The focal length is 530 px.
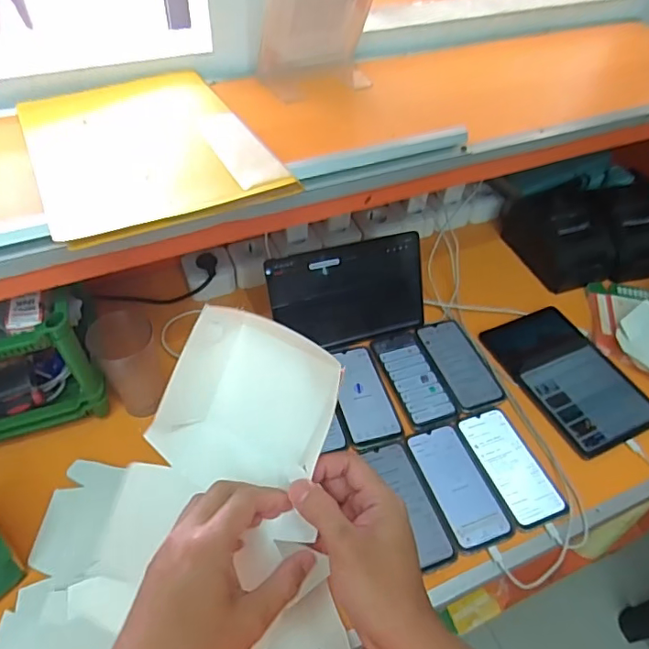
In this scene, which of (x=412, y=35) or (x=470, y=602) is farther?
(x=470, y=602)

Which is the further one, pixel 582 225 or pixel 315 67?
pixel 582 225

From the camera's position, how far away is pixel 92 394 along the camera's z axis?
0.692 m

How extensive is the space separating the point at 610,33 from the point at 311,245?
1.938 feet

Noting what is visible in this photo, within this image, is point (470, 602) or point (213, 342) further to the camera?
point (470, 602)

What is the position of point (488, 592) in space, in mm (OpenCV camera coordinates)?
(333, 545, 1070)

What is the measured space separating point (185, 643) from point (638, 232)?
1.051m

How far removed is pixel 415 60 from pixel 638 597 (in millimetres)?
1453

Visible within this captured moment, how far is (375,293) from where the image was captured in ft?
2.731

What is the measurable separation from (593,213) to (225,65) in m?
0.678

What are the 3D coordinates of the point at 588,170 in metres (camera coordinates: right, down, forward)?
(0.527, -0.306, 1.049)

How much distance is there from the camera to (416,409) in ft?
2.536

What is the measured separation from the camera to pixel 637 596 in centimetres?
140.2

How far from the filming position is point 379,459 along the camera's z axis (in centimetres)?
71.6

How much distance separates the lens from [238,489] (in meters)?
0.355

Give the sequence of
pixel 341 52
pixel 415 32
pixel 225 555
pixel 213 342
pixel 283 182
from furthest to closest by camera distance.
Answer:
pixel 415 32
pixel 341 52
pixel 283 182
pixel 213 342
pixel 225 555

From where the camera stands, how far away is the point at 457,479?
2.316ft

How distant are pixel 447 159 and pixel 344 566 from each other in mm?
520

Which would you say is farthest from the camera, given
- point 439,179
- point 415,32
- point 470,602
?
point 470,602

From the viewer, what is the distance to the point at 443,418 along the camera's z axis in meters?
0.767

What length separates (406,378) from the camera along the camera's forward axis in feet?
2.656

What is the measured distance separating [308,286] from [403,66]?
371mm

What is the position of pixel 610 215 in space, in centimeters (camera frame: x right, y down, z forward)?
(50.6, -19.3, 93.3)
